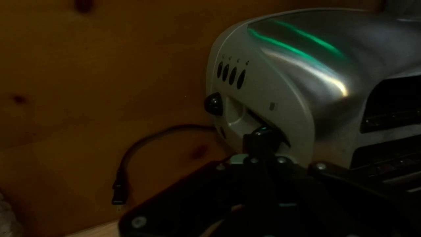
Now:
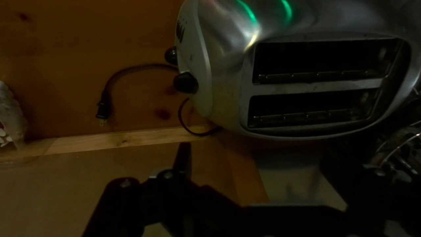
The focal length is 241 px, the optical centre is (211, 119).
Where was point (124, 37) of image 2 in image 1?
[141, 102]
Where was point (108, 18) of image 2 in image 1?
[122, 85]
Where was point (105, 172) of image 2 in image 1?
out of view
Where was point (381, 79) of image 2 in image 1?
out of view
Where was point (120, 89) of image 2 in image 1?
[139, 163]
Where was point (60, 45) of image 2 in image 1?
[64, 124]
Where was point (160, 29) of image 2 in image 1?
[183, 88]
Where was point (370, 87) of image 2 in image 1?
out of view
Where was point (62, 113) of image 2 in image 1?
[67, 206]
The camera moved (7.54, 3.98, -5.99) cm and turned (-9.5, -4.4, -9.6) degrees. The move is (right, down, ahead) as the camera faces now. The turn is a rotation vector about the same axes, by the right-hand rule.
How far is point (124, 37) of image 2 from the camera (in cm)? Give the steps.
Match in image 1: (141, 102)
Lens distortion: small
With the camera's turn undone = (141, 102) rotated by (9.5, 4.4, 9.6) degrees = (166, 52)
Shift in x = 166 - 124 = 42 px
Pixels from centre = 166 - 211 = -45 px
Depth = (focal length * move right - pixels from centre * move ahead) / shift = (241 * 7.54 - (-45) * (-5.99)) / 42 = (1817.14 - 269.55) / 42 = 1547.59 / 42 = 36.8 cm
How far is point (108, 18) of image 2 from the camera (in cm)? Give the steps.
Match in image 1: (122, 85)
Lens distortion: small
With the camera's turn undone = (122, 85) rotated by (9.5, 4.4, 9.6) degrees = (149, 31)
Shift in x = 149 - 108 = 41 px
Pixels from centre = 149 - 211 = -62 px
Depth = (focal length * move right - pixels from centre * move ahead) / shift = (241 * 7.54 - (-62) * (-5.99)) / 41 = (1817.14 - 371.38) / 41 = 1445.76 / 41 = 35.3 cm
